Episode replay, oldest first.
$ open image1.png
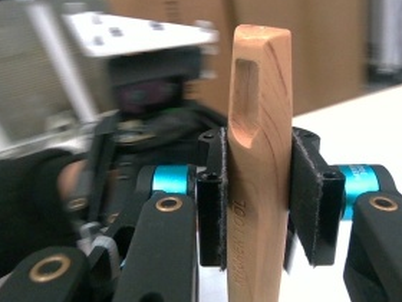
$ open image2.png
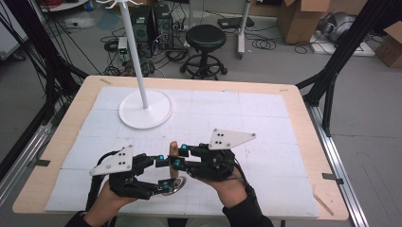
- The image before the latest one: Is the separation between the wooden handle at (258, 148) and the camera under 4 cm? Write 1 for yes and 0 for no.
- 0
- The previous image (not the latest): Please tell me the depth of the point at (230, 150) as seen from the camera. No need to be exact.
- ~10 cm
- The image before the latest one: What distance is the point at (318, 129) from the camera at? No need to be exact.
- ~53 cm
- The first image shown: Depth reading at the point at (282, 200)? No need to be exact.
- ~10 cm
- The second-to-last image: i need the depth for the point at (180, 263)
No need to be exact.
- ~5 cm
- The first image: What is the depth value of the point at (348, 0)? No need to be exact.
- ~142 cm
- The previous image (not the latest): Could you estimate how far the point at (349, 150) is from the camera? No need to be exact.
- ~46 cm
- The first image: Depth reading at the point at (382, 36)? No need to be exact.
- ~178 cm
